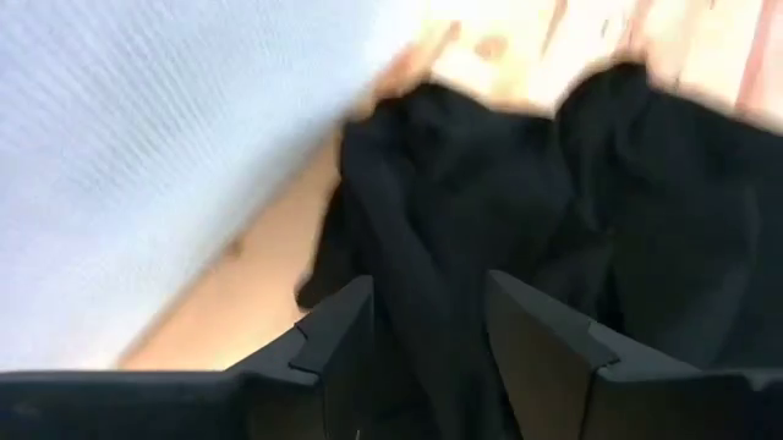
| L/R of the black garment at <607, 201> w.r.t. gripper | right |
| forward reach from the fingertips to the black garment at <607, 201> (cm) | 11.1 |
